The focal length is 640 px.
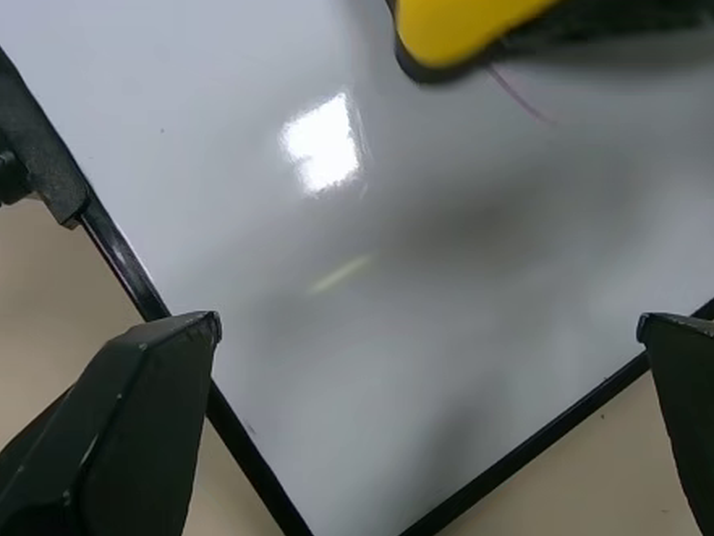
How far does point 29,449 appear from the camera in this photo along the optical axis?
0.064 metres

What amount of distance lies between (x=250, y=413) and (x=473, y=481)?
0.170 feet

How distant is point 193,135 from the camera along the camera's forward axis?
13.7 centimetres

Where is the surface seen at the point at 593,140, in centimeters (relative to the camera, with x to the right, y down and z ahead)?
(5.8, -3.1, 15.5)

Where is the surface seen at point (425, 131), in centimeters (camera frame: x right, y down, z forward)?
(1.6, -3.1, 14.8)

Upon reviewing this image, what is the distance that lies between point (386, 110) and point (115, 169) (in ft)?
0.197

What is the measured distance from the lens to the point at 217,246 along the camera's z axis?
0.447 ft

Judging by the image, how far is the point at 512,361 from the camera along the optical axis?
0.146 metres

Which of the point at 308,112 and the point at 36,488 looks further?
the point at 308,112

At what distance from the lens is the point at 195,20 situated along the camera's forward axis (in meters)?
0.140

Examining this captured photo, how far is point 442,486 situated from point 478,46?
0.095 meters

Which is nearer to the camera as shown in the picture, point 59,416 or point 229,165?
point 59,416

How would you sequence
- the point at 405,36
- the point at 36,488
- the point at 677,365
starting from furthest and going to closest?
the point at 405,36 > the point at 677,365 > the point at 36,488

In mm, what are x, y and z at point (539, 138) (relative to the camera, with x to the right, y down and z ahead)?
(44, -31, 153)

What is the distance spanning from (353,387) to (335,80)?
0.069m

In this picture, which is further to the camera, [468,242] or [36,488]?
[468,242]

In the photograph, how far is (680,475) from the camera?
0.299ft

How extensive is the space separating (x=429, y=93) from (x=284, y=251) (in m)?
0.051

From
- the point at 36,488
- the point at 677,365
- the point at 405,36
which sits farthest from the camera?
the point at 405,36

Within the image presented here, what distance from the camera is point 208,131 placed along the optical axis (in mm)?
138

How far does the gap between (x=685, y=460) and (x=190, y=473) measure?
0.071 m

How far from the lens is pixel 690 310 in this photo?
15.5cm

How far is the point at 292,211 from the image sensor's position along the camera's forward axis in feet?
0.461
